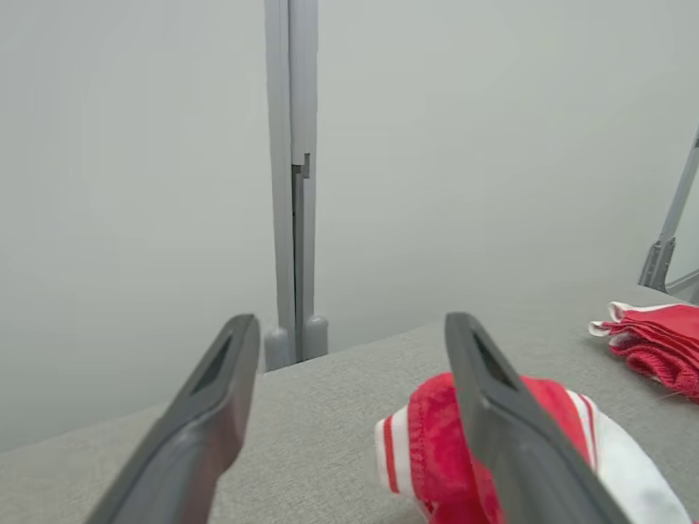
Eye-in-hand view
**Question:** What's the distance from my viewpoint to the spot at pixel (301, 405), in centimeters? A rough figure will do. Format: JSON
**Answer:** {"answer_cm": 38}

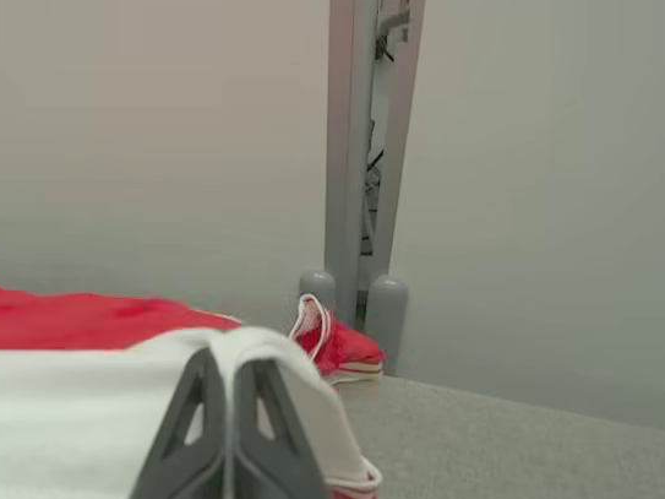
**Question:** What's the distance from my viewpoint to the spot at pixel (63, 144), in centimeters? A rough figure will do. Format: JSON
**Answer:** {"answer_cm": 44}

